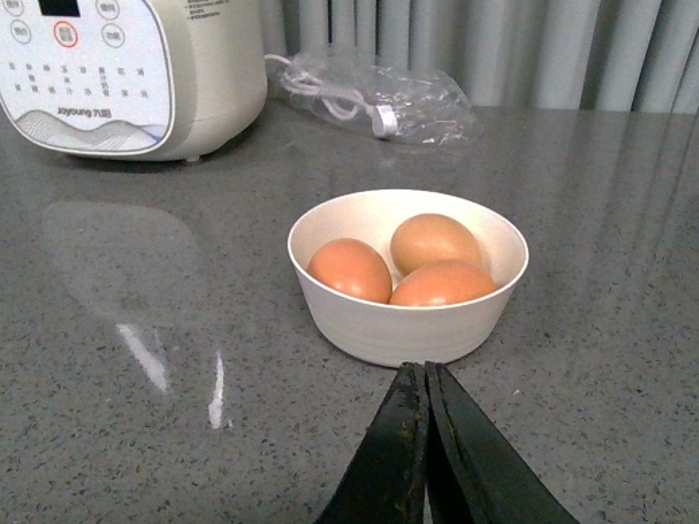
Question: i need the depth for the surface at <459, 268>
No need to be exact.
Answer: ~25cm

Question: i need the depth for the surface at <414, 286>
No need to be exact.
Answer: ~24cm

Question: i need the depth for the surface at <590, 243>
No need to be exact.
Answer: ~36cm

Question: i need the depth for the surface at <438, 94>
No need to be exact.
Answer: ~52cm

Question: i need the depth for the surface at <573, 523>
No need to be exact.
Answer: ~6cm

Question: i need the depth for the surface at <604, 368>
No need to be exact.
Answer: ~25cm

